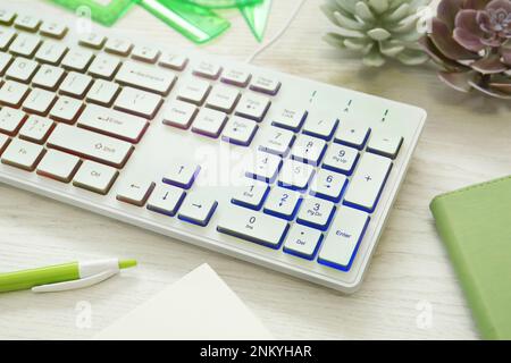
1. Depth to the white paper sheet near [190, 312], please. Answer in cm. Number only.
45.7
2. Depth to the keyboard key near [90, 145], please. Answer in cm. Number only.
50.9
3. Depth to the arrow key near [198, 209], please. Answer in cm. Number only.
48.2
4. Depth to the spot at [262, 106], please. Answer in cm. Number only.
51.9
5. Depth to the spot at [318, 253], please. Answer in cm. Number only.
46.5
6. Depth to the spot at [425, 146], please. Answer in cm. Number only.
52.6
